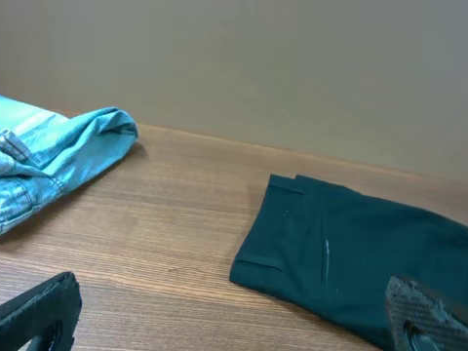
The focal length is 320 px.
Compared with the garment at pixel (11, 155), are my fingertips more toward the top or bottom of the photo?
Bottom
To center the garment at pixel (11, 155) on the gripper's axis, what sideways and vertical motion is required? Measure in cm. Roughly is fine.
22 to the left, then 5 down
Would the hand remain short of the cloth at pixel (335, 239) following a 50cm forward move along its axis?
Nope
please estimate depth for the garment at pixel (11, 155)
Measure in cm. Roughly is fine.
31
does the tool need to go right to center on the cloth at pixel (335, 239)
Yep
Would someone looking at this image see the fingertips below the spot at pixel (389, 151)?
Yep
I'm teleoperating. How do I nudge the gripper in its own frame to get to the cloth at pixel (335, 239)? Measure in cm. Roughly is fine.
13 to the right, then 18 down, then 26 forward
